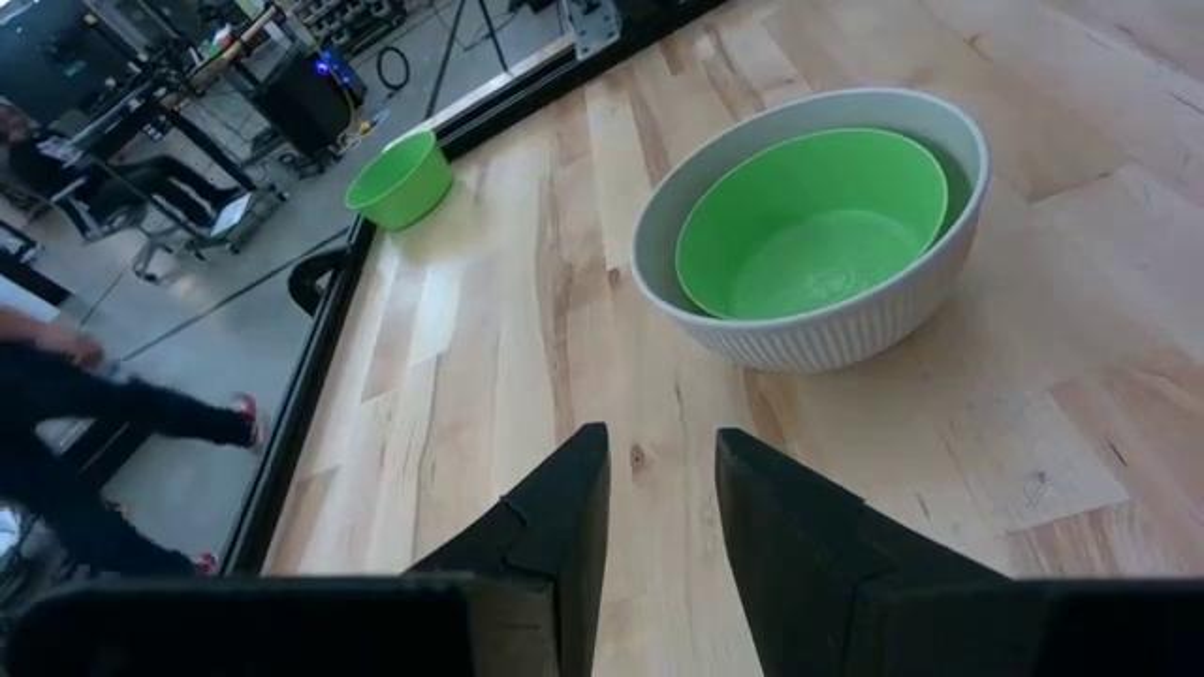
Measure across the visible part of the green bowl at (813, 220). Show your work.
Physical size ≈ 12.4 cm
Edge pixels: (676, 259), (944, 185)
Apparent size = sqrt((944 - 676)^2 + (259 - 185)^2) = 278 px
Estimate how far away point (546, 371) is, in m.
0.393
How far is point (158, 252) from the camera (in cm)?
388.5
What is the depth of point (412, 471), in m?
0.388
